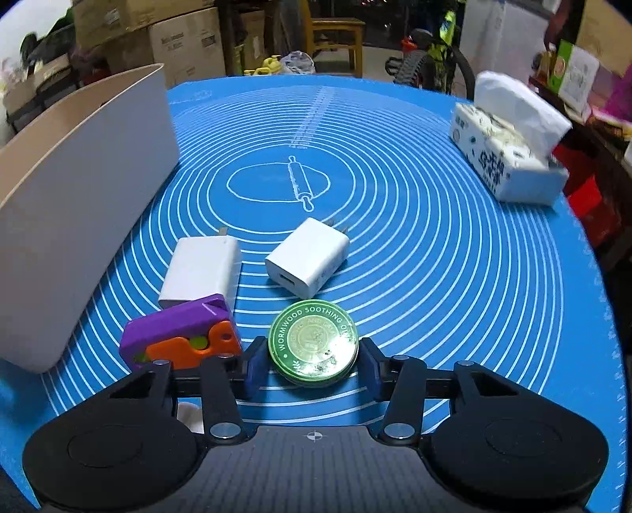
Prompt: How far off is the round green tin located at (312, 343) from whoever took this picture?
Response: About 0.129 m.

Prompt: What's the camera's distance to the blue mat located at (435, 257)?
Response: About 0.203 m.

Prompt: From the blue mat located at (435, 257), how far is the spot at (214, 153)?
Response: About 0.248 m.

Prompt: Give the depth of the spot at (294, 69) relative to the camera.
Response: About 1.379 m.

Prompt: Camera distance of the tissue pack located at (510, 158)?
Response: About 0.207 m.

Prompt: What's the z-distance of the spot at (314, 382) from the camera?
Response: About 0.123 m.

